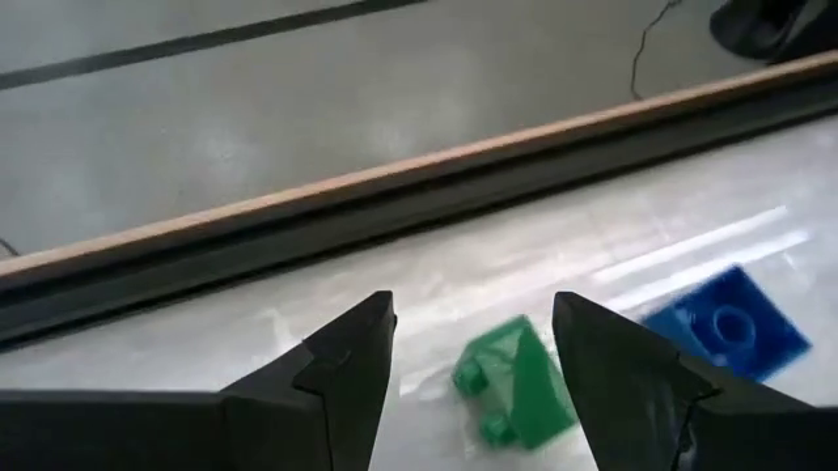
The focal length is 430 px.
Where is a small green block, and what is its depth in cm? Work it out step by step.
Location: (510, 385)
Opposite edges: (484, 333), (540, 444)
Size in the image = √((540 - 484)² + (444 - 333)²) = 124 px
Physical size ≈ 3.2 cm
Depth = focal length × physical size / size in the image = 430 × 3.2 / 124 = 11.1 cm
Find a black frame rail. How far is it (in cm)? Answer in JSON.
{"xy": [392, 215], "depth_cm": 15.7}
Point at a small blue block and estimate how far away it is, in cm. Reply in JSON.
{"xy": [727, 326], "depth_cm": 13.8}
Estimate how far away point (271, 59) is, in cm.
114.0
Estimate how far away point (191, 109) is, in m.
1.036
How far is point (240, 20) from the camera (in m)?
1.163
